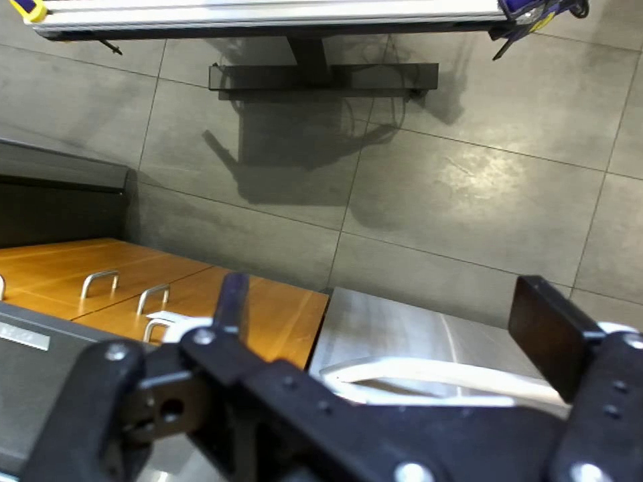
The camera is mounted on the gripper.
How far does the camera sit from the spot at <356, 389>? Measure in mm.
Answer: Estimated at 548 mm.
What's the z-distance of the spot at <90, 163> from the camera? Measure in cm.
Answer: Depth: 105.3 cm.
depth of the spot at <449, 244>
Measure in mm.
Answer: The depth is 1251 mm.
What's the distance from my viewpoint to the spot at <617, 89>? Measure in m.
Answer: The depth is 1.214 m.
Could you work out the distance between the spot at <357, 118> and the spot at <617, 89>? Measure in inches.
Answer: My estimate is 24.3 in.
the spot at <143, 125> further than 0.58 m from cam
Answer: Yep
